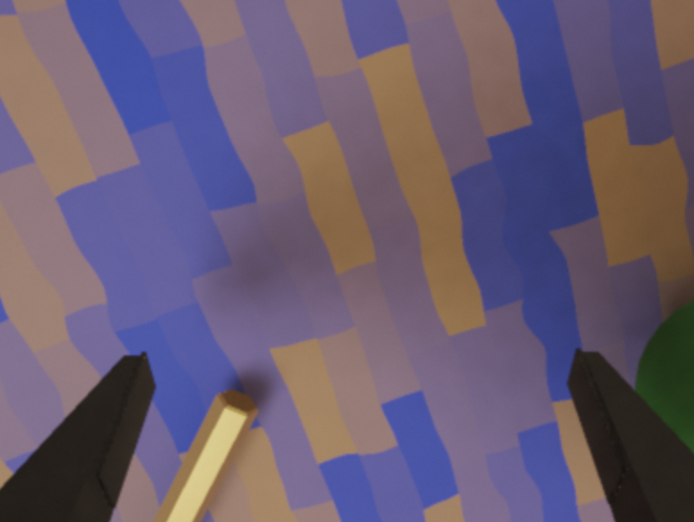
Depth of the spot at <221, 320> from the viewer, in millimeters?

That's 123 mm.

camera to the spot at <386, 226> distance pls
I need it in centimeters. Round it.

The depth is 12 cm.

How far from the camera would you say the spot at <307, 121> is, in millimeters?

Approximately 114 mm.

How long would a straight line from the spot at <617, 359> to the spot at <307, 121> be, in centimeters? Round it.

Looks like 8 cm.

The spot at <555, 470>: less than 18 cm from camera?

Yep.

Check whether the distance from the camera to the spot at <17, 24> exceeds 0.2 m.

Nope.

